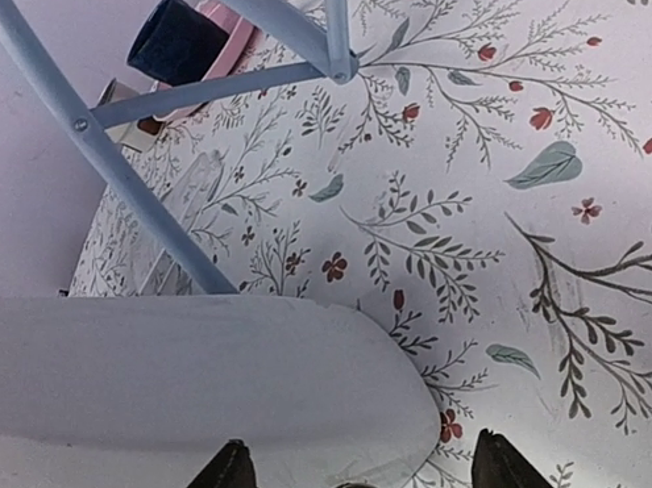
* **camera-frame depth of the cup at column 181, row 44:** 0.405 m.
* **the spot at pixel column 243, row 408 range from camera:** 0.134 m.
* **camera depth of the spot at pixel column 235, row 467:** 0.086 m.
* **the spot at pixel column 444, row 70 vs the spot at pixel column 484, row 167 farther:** The spot at pixel column 444, row 70.
